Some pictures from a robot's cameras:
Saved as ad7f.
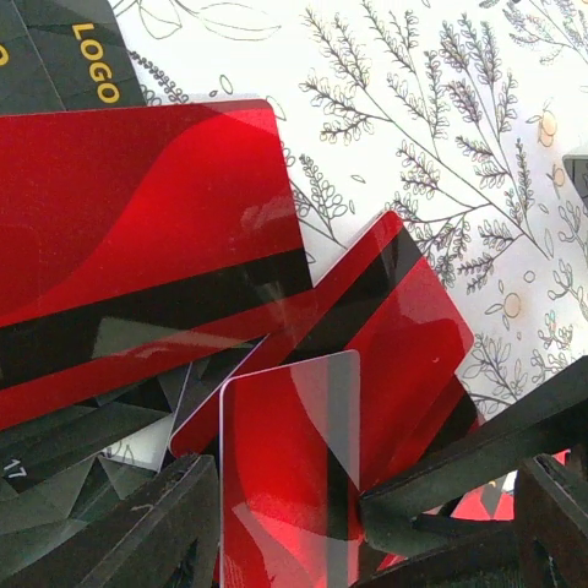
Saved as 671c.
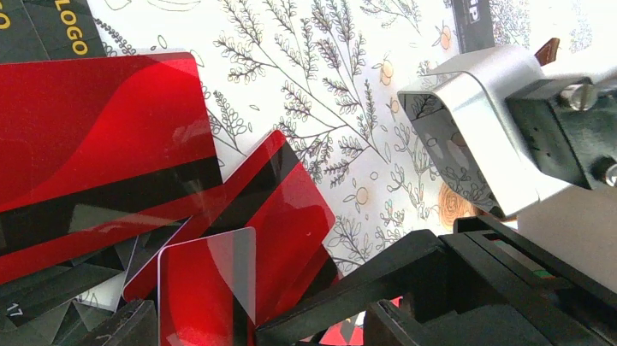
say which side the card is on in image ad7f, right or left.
left
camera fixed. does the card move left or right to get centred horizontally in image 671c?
right
